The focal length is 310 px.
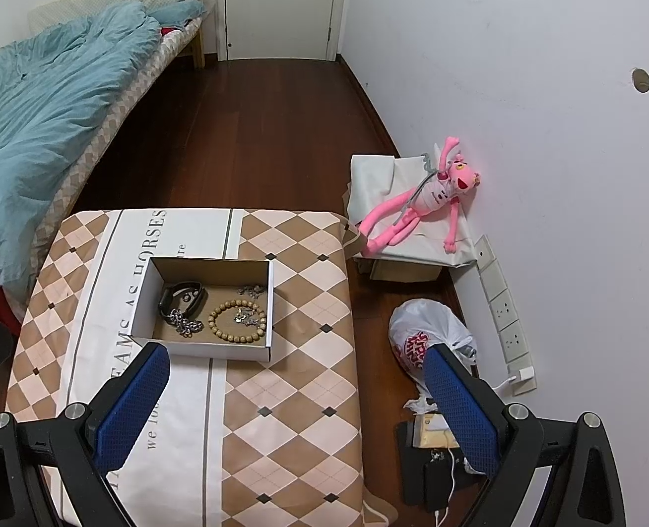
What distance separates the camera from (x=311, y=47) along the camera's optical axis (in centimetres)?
199.6

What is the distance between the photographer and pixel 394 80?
48.40 inches

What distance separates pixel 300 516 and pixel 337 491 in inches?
2.31

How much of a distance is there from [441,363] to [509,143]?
2.515ft

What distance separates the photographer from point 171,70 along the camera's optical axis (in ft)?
5.938

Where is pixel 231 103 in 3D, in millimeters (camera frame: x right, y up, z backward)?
(-528, 938, -1557)

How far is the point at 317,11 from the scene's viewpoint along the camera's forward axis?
1.713m

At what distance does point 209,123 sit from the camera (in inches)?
56.21

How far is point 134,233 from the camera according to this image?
0.476 metres

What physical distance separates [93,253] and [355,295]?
757 millimetres

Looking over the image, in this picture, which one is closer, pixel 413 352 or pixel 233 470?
pixel 233 470

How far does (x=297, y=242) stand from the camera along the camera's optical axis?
0.516 metres

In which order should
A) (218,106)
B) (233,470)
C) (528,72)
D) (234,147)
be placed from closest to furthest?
1. (233,470)
2. (528,72)
3. (234,147)
4. (218,106)

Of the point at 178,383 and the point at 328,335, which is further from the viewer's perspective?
the point at 328,335

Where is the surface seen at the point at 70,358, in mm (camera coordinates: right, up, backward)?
(-387, -151, -335)

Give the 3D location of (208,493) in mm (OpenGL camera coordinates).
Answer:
(-139, -294, -286)

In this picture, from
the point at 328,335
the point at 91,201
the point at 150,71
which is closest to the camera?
the point at 328,335

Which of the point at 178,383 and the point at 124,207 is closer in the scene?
the point at 178,383

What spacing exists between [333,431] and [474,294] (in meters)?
0.671

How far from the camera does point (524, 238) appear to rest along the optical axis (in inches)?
24.84

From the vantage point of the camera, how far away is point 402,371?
2.827 feet

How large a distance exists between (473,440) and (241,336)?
37.8 cm

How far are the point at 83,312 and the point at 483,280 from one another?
0.954 m
